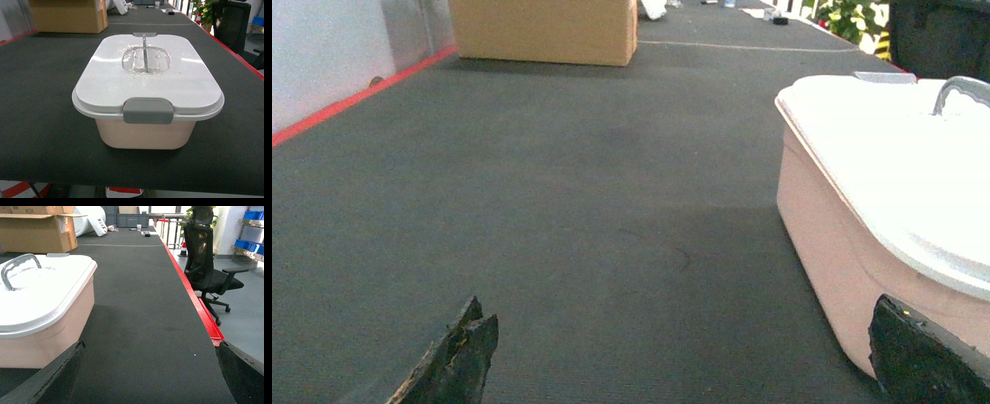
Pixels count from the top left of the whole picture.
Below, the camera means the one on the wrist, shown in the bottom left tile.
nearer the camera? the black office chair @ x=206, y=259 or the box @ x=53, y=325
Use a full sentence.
Measured from the camera, the closer of the black office chair @ x=206, y=259 and the box @ x=53, y=325 is the box.
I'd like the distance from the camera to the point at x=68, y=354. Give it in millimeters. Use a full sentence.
The z-distance from the camera to the point at x=68, y=354 is 86 mm.
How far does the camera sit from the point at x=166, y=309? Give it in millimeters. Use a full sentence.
The estimated depth of the point at x=166, y=309 from the camera is 548 mm.
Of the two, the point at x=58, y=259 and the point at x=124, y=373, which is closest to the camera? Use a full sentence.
From the camera's viewpoint, the closer of the point at x=58, y=259 and the point at x=124, y=373 is the point at x=124, y=373.
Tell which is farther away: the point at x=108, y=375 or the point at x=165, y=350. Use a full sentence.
Of the two, the point at x=108, y=375 and the point at x=165, y=350, the farther is the point at x=165, y=350.
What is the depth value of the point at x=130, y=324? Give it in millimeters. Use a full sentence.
Looking through the camera, the point at x=130, y=324 is about 475 mm away.
